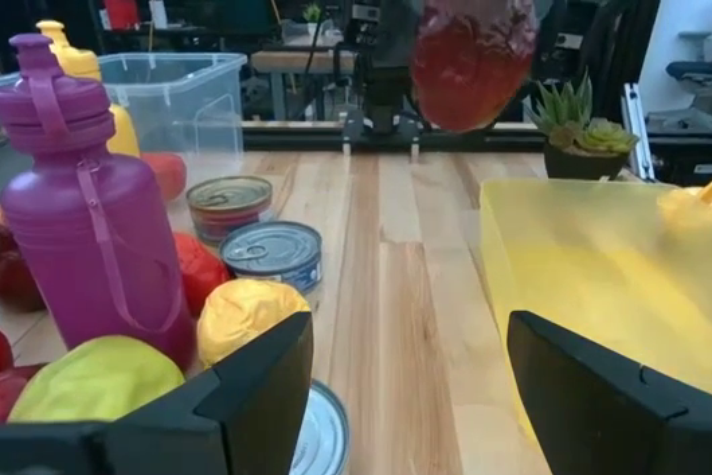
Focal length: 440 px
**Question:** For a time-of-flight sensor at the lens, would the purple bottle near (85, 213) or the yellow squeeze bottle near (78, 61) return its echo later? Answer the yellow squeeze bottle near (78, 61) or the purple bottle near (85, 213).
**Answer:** the yellow squeeze bottle

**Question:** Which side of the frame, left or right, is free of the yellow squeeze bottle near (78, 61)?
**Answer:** right

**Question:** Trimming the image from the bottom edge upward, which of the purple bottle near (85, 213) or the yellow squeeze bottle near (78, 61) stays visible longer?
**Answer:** the yellow squeeze bottle

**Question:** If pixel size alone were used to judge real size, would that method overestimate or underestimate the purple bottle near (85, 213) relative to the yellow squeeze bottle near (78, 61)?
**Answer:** overestimate

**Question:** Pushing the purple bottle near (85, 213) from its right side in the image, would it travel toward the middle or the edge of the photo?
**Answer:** the edge

